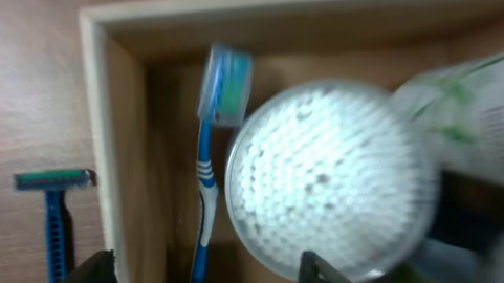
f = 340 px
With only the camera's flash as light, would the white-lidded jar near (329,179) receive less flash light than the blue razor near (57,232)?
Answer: No.
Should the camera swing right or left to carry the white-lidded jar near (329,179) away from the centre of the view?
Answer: Left.
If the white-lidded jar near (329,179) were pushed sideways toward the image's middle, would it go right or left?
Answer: Left.
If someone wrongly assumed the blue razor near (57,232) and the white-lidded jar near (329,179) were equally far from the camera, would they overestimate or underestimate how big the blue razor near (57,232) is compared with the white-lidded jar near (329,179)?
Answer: Underestimate.
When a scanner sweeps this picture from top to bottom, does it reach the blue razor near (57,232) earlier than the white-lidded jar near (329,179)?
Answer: No.
